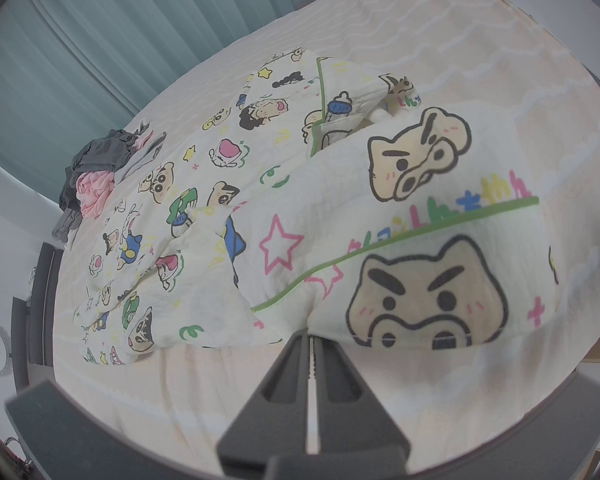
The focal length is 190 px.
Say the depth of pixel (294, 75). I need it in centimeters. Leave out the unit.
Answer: 21.2
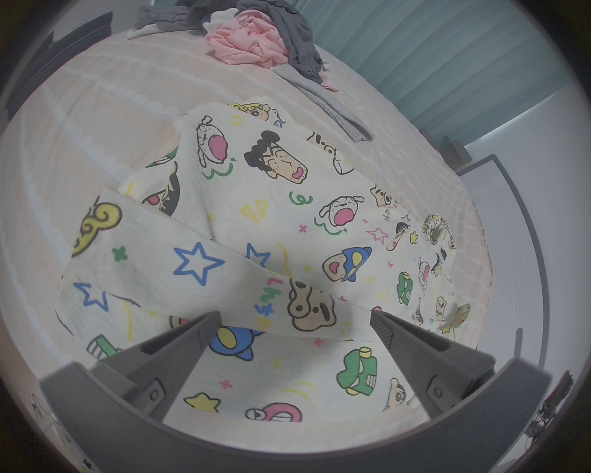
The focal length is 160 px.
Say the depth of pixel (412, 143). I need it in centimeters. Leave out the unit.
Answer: 52.4
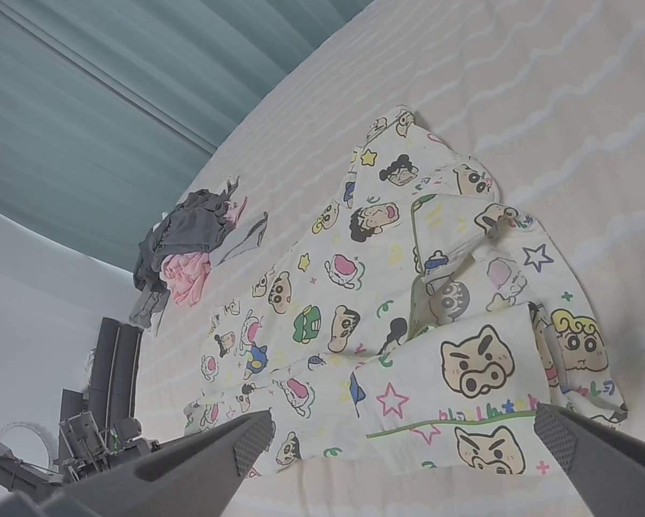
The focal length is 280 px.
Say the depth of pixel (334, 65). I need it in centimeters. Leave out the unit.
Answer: 72.9
